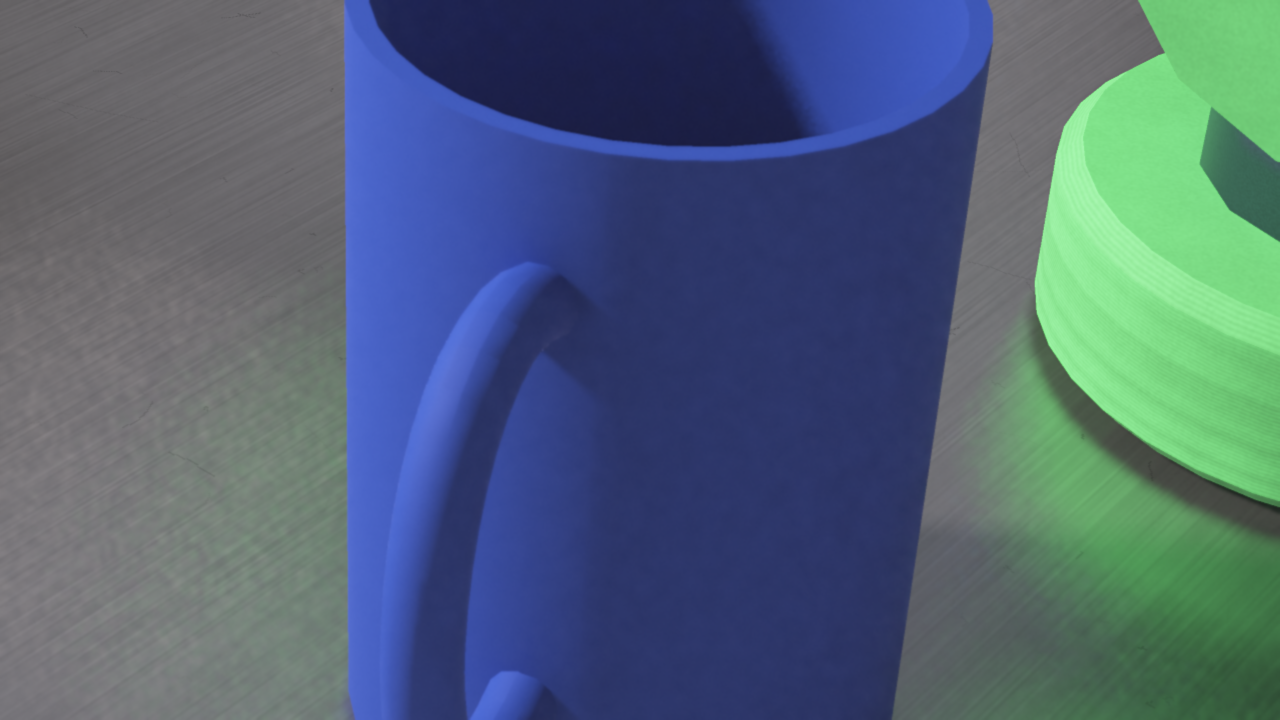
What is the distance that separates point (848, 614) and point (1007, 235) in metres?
0.17

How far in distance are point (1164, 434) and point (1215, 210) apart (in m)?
0.04

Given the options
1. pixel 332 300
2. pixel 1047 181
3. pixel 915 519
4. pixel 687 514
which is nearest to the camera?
pixel 687 514

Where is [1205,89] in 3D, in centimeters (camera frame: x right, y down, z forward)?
(8.8, -4.2, 41.8)

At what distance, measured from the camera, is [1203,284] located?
1.412 ft

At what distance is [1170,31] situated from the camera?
16.37 inches

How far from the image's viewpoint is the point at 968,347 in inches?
18.66

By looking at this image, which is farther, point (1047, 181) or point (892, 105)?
point (1047, 181)

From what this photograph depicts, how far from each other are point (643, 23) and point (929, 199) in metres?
0.07

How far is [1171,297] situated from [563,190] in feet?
0.52

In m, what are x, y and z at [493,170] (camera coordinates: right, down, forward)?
(-0.017, -0.022, 0.307)

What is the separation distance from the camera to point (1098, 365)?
45.2 cm

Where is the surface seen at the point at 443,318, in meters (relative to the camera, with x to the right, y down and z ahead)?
(-0.024, -0.005, 0.323)

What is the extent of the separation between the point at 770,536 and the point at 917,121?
0.189 feet

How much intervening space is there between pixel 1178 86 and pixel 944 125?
0.18 meters

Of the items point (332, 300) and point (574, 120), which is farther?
point (332, 300)

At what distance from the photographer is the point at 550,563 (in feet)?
1.10

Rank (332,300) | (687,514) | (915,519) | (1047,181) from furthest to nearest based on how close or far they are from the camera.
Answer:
1. (1047,181)
2. (332,300)
3. (915,519)
4. (687,514)

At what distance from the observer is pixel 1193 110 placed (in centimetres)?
47.8

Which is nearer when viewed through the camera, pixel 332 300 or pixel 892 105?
pixel 892 105

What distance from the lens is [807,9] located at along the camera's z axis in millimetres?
369

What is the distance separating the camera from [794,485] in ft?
1.09

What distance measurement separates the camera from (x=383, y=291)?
332 millimetres
